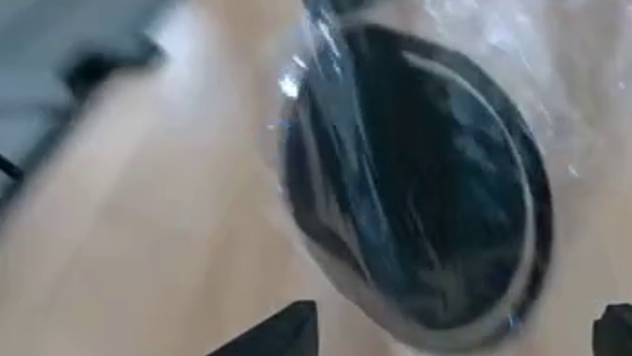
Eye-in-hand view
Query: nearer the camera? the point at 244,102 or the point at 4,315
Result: point at 4,315
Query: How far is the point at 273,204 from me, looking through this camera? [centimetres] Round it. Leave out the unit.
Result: 27
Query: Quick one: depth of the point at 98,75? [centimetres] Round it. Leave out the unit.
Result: 39
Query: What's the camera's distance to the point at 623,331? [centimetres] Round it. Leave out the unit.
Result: 9
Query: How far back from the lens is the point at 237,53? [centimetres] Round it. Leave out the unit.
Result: 39
